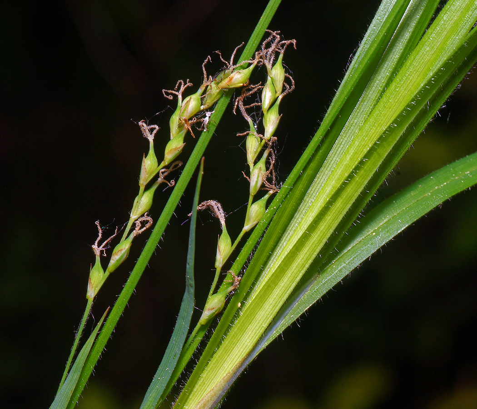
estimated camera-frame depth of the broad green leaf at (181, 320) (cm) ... 4
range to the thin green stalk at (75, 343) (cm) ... 4
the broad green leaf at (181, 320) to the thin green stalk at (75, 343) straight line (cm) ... 1
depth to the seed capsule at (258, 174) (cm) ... 4
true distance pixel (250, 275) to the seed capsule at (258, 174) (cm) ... 1
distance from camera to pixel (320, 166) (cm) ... 4
